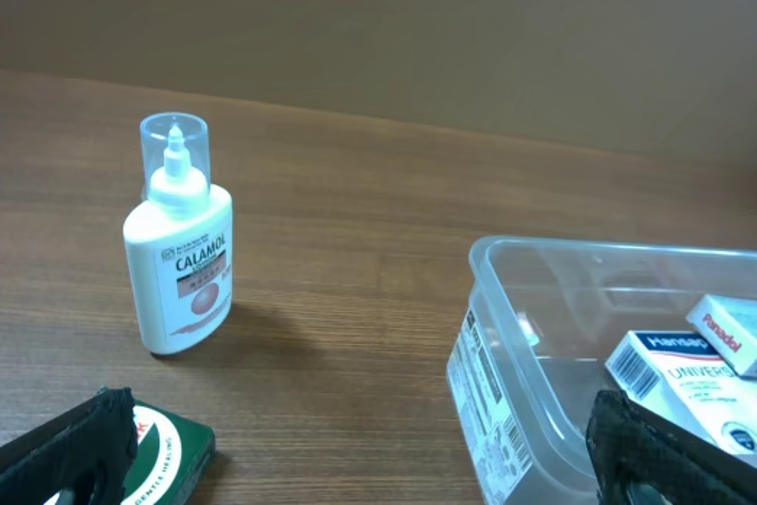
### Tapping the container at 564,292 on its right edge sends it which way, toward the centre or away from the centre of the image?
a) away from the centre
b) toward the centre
b

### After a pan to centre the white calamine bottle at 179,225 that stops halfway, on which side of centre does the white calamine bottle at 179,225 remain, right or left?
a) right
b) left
b

